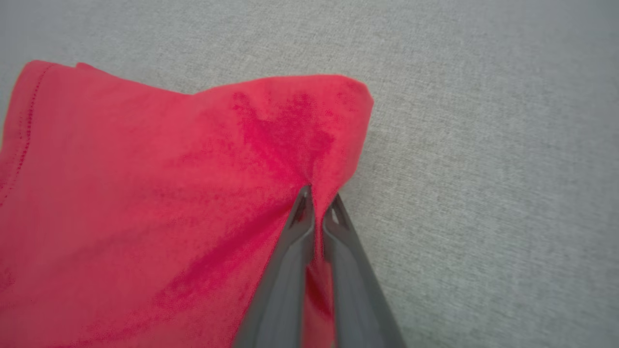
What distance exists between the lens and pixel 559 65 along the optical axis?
5.97 inches

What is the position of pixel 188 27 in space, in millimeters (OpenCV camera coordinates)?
(-101, -123, 199)

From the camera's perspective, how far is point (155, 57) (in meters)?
0.187

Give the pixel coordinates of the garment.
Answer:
(144, 193)

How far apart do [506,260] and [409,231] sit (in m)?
0.045

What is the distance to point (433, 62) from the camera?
158 mm

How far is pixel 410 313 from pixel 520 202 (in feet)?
0.258

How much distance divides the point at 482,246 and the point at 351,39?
0.154 metres

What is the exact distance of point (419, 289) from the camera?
10.8 centimetres

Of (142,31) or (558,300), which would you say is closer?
(558,300)

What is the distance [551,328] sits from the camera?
97 mm

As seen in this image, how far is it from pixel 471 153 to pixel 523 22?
0.439ft

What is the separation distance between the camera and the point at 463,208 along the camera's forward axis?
4.68 inches

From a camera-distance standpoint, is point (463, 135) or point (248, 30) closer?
point (463, 135)

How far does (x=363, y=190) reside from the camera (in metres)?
0.127

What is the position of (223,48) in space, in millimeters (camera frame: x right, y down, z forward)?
(-65, -96, 182)

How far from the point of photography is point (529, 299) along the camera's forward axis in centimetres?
10.2

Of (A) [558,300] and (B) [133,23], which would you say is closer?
(A) [558,300]
